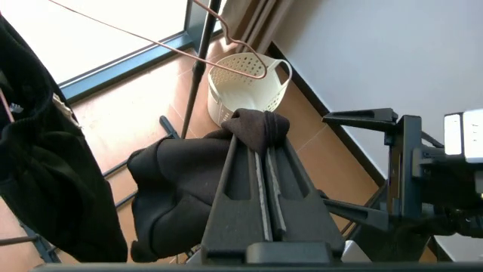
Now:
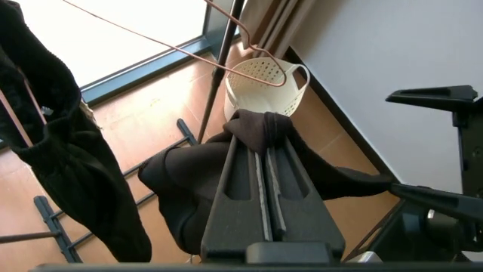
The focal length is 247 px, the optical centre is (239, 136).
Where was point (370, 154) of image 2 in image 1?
[351, 147]
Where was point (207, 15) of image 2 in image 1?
[188, 10]
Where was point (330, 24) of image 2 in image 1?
[311, 20]
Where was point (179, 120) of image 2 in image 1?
[161, 117]
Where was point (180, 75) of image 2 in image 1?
[162, 72]
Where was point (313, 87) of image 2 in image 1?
[296, 82]
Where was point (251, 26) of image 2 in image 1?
[233, 22]
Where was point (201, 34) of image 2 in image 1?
[182, 29]
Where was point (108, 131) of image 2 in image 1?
[88, 130]
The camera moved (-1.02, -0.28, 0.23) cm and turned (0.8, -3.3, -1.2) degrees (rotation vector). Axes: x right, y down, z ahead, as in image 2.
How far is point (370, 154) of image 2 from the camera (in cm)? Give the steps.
Match in image 1: (351, 147)
Lens distortion: small
Without the rotation = (351, 147) rotated by (-0.8, 3.3, 1.2) degrees = (368, 153)
Parallax in x = 368 - 370 = -2 px, too small to triangulate
Depth ≈ 167.7 cm
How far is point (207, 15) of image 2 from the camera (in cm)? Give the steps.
Match in image 1: (188, 10)
Lens distortion: small
Without the rotation = (188, 10) rotated by (-0.8, 3.3, 1.2) degrees = (206, 15)
Parallax in x = 206 - 207 = -1 px, too small to triangulate
Depth ≈ 146.6 cm
